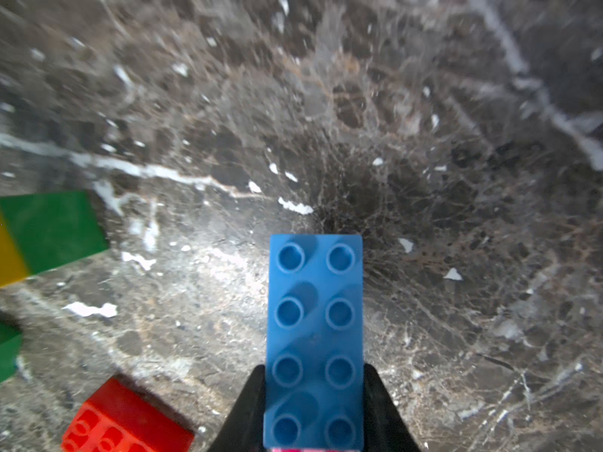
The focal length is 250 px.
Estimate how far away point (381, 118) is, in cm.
11.7
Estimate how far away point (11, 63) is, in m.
0.124
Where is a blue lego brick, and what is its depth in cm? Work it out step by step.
Pixel: (314, 344)
Opposite edges: (267, 342), (362, 342)
Size in pixels = 362 − 267 = 95 px
Actual size ≈ 3.0 cm
Depth = focal length × actual size ÷ size in pixels = 250 × 3.0 ÷ 95 = 7.9 cm
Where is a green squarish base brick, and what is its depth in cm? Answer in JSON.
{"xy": [51, 222], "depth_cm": 11.6}
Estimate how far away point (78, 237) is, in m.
0.126
